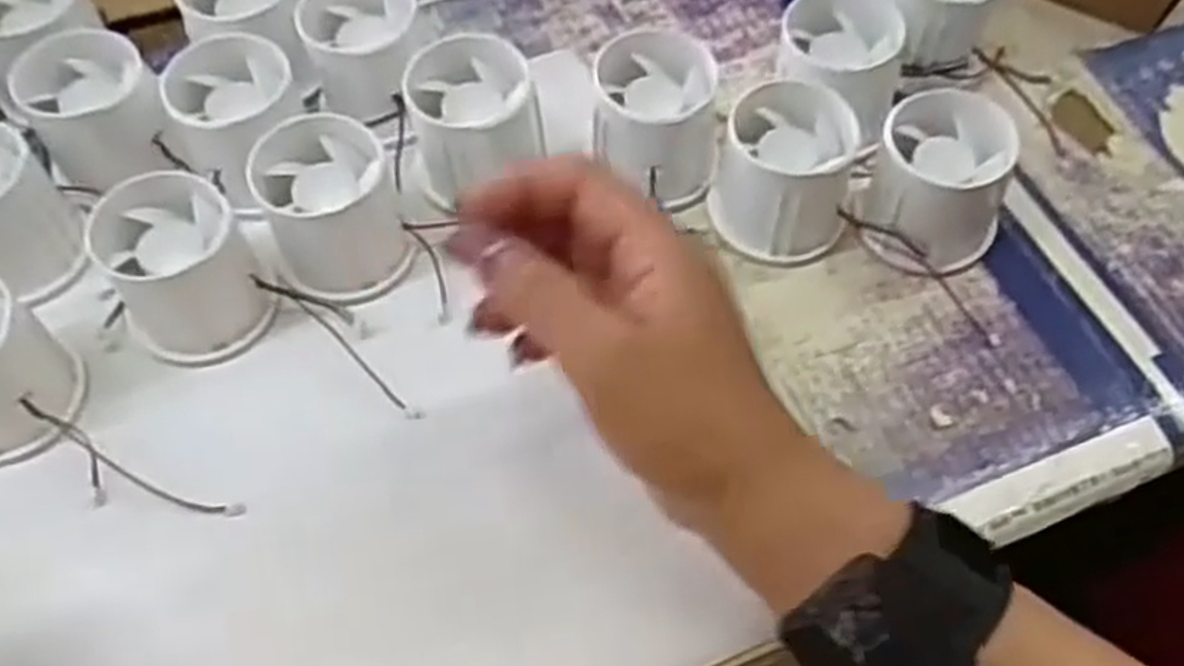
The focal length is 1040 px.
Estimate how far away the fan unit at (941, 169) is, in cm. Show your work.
Endpoints: (966, 90), (913, 273)
Real span ~ 7.7 cm
Span in the image = sqrt((966 - 913)**2 + (273 - 90)**2) = 191 px
Depth = focal length * real span / span in the image = 1040 * 7.7 / 191 = 41.9 cm
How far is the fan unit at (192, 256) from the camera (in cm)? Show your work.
Endpoints: (134, 176), (226, 359)
Real span ~ 7.8 cm
Span in the image = sqrt((226 - 134)**2 + (359 - 176)**2) = 205 px
Depth = focal length * real span / span in the image = 1040 * 7.8 / 205 = 39.6 cm
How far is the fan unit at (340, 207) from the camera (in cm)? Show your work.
Endpoints: (297, 115), (358, 300)
Real span ~ 7.7 cm
Span in the image = sqrt((358 - 297)**2 + (300 - 115)**2) = 195 px
Depth = focal length * real span / span in the image = 1040 * 7.7 / 195 = 41.1 cm
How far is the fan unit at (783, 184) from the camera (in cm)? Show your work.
Endpoints: (803, 80), (765, 263)
Real span ~ 7.6 cm
Span in the image = sqrt((803 - 765)**2 + (263 - 80)**2) = 187 px
Depth = focal length * real span / span in the image = 1040 * 7.6 / 187 = 42.3 cm
